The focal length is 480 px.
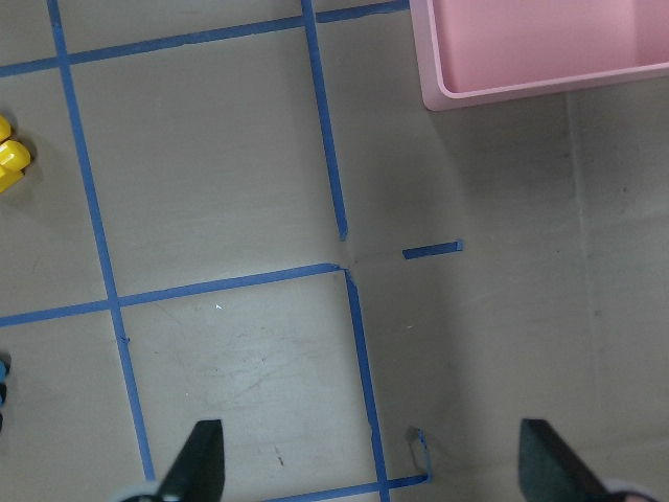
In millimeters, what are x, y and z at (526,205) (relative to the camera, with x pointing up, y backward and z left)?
(48, -485, -189)

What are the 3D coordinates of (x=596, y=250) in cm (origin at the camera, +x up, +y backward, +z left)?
(0.3, -49.0, -26.2)

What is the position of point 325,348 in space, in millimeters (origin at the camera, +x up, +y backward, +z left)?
(-98, -496, 12)

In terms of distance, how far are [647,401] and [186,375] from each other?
1.577 ft

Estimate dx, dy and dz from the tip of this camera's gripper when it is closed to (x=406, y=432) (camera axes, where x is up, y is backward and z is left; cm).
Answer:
(-13.0, -34.6, -5.9)

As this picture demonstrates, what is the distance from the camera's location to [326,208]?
0.483 m

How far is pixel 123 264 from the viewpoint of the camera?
48.5 centimetres

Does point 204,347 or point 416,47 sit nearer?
point 416,47

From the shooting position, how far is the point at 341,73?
47.0cm

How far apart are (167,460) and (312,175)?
1.089 feet

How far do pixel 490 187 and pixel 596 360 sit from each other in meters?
0.211

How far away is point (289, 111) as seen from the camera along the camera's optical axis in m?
0.473

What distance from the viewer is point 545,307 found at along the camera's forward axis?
49.5 centimetres

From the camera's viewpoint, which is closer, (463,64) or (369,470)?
(463,64)

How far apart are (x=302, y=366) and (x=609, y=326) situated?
12.54 inches

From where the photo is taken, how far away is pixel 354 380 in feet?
1.640

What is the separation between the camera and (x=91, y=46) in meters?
0.464

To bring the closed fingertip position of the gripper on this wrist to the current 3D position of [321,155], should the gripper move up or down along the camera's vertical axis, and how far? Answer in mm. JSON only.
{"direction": "up", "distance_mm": 154}

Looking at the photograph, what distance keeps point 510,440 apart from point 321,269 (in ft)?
0.881

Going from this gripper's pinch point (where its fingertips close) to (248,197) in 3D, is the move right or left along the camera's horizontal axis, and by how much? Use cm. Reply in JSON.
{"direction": "left", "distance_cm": 10.1}

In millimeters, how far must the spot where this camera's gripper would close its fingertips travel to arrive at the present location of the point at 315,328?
336

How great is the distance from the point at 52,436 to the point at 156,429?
0.354 feet

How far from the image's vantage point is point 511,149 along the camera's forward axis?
479mm

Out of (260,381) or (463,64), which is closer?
(463,64)

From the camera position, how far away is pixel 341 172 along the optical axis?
47.9 cm
